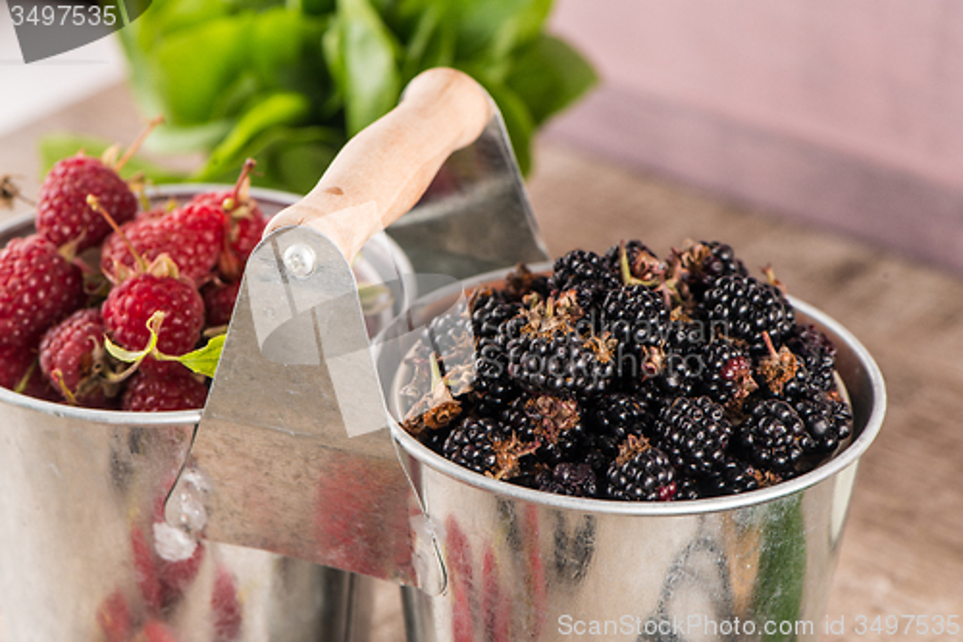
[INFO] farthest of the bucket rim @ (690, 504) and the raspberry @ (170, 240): the raspberry
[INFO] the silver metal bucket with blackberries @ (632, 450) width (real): 3.6 inches
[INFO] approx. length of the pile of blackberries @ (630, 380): 3.3 inches
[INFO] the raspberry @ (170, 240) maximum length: 1.1 inches
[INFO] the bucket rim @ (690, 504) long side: 3.6 inches
